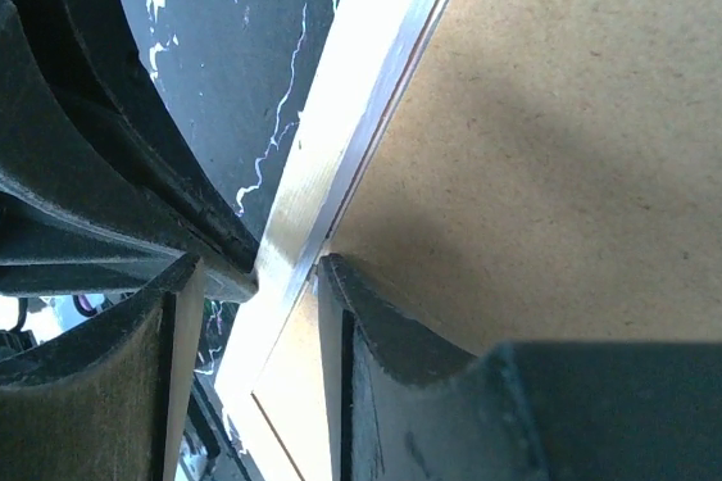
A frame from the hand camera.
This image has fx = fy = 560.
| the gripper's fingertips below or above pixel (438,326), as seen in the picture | Above |
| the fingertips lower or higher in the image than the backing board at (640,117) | Lower |
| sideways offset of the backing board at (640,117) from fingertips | Right: 6 cm |
